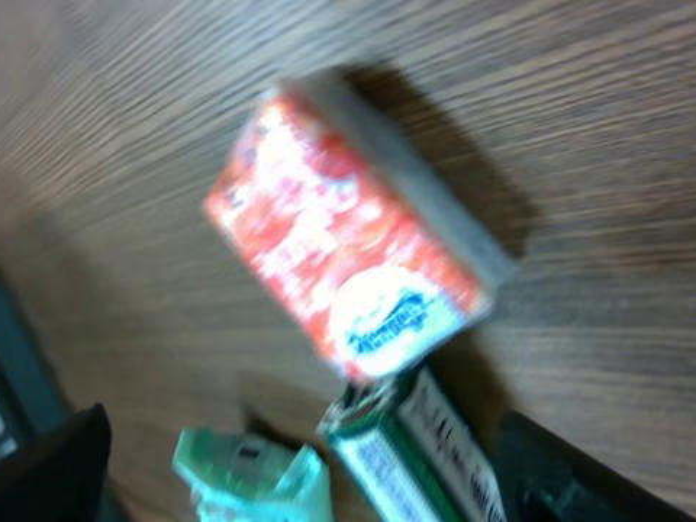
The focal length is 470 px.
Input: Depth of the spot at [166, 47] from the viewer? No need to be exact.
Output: About 16cm.
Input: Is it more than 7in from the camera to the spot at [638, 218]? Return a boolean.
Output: False
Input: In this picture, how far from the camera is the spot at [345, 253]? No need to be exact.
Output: About 12cm.
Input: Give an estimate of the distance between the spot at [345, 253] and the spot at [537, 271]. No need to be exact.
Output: About 5cm.
